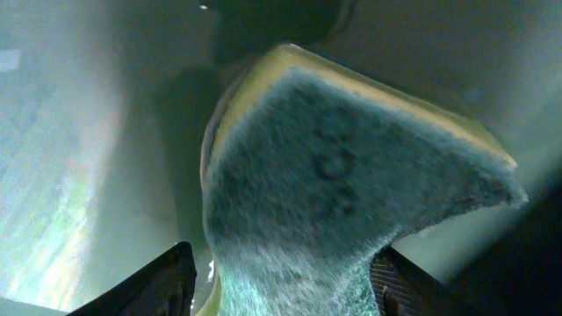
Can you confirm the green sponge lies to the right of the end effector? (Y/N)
Y

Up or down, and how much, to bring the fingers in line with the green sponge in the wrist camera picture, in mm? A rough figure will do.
You need 38 millimetres up.

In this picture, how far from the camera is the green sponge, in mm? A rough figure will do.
Estimated at 73 millimetres.

